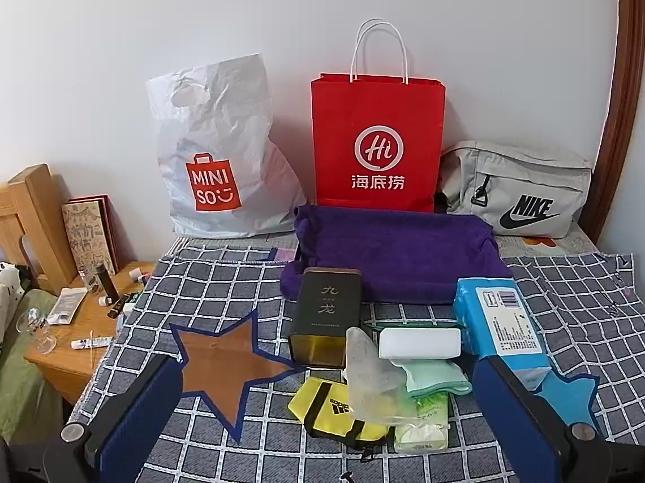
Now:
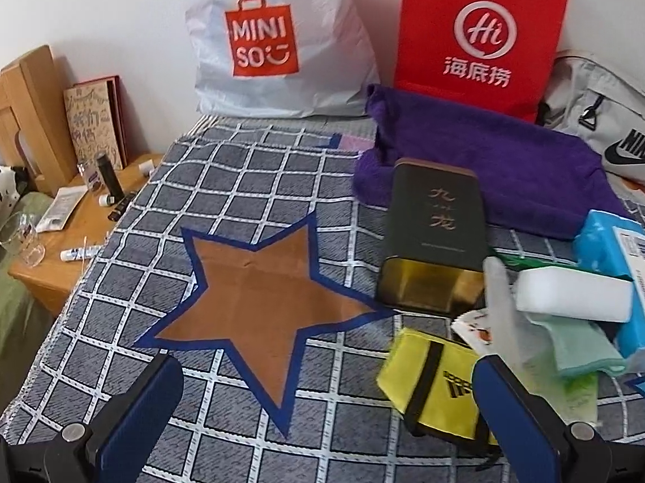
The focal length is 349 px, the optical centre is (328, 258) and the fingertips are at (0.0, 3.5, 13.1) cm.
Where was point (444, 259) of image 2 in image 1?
[325, 332]
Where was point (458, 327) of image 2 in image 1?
[346, 374]
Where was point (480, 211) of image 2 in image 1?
[358, 297]
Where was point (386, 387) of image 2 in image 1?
[294, 411]
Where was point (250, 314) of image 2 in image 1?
[216, 375]
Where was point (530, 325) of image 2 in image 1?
[394, 367]
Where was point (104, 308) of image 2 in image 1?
[122, 375]
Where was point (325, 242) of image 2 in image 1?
[262, 328]
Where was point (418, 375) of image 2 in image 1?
[311, 402]
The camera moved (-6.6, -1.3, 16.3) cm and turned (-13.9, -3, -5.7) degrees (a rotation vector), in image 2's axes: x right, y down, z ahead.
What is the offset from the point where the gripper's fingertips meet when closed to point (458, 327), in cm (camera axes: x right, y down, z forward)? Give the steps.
In image 1: (346, 374)
Lens distortion: too large to triangulate
Depth by eye ~ 24.1 cm
Right of the camera ~ 9.6 cm
Down from the camera ~ 5.1 cm
Offset = (right, down, depth) - fingertips = (9.6, 5.1, 24.1) - (0.0, 3.5, 13.1) = (9.6, 1.6, 11.0) cm
Is that point where the fingertips would close? no
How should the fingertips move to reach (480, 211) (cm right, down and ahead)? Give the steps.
In image 1: (358, 297)
Lens distortion: too large to triangulate
Depth by eye ~ 25.9 cm
Right of the camera ~ 12.2 cm
Down from the camera ~ -3.8 cm
Offset = (right, down, depth) - fingertips = (12.2, -3.8, 25.9) - (0.0, 3.5, 13.1) = (12.2, -7.3, 12.8) cm
Is that point where the fingertips would close? no
